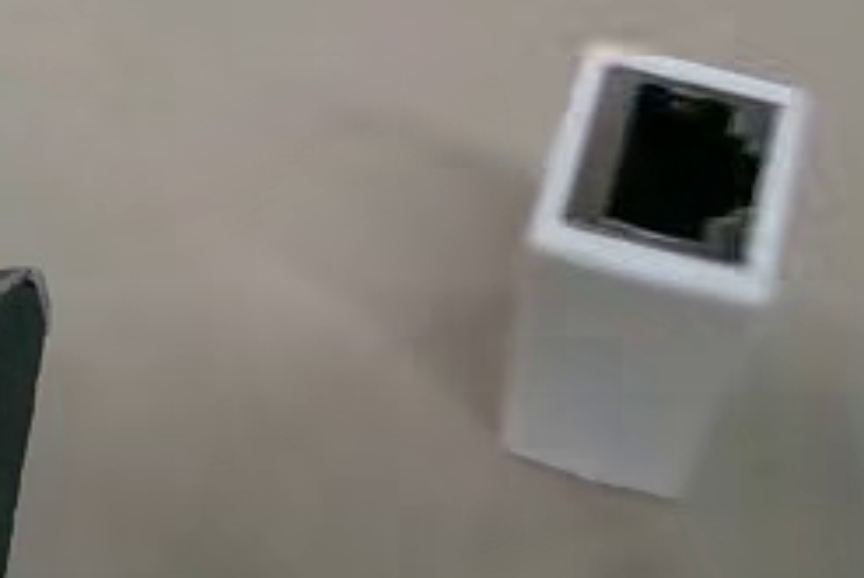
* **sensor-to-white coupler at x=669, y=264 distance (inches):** 3.8
